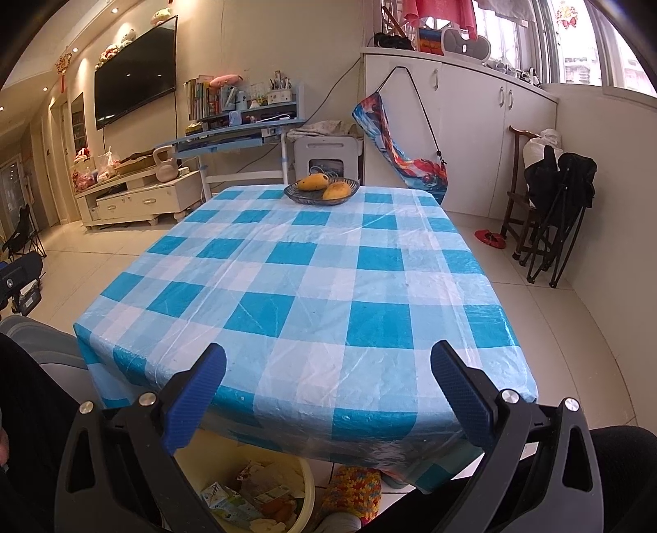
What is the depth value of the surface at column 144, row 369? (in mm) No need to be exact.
167
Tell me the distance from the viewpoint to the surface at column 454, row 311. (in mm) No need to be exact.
218
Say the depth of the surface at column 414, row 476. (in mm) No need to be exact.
205
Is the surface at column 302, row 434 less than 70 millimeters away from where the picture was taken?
no
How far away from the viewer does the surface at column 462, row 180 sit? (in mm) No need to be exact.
1204
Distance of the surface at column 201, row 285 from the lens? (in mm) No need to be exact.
263
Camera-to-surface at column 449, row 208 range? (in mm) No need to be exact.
1312
